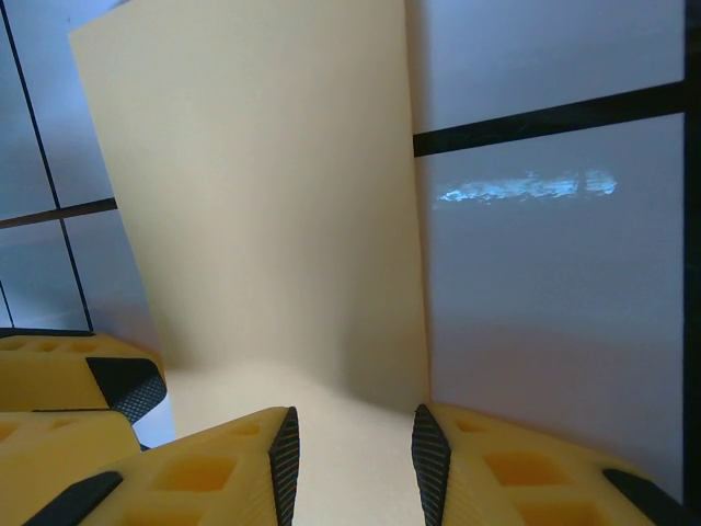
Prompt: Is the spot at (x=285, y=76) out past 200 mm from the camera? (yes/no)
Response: No.

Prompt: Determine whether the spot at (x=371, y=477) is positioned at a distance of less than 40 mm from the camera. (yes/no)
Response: No.

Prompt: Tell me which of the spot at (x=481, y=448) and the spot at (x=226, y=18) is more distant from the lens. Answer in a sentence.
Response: That's the spot at (x=226, y=18).

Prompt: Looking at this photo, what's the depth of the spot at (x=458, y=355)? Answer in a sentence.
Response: I'd estimate 85 mm.

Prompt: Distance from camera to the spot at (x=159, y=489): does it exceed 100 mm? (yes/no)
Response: No.

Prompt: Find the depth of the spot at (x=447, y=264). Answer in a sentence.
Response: I'd estimate 81 mm.

